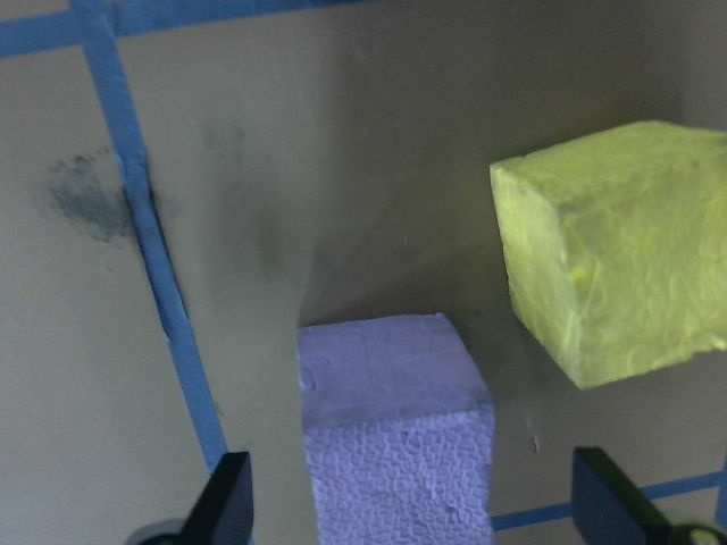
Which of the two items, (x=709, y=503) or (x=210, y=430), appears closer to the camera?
(x=210, y=430)

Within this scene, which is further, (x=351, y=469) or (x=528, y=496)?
(x=528, y=496)

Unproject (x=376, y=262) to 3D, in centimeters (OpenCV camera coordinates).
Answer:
(0.2, -0.2, 19.8)

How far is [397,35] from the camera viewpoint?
6.69 inches

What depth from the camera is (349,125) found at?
0.586 feet

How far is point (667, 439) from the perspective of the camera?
24.7 centimetres

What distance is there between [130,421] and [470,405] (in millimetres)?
141

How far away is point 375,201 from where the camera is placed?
0.621 ft

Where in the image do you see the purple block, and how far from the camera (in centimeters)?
[392, 430], 15.0 centimeters

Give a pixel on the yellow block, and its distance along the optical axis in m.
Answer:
(613, 262), 0.142 m

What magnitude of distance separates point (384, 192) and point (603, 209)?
0.08 m

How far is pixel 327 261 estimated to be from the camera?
196 millimetres

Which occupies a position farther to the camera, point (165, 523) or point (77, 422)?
point (165, 523)

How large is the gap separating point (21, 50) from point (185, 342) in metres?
0.11

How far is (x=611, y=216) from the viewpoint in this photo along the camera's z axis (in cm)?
13.8

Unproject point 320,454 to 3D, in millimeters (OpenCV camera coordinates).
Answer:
(-14, 53, 150)

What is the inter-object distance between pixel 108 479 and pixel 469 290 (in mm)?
170

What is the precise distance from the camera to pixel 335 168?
18.4cm

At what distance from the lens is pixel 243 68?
16.8cm
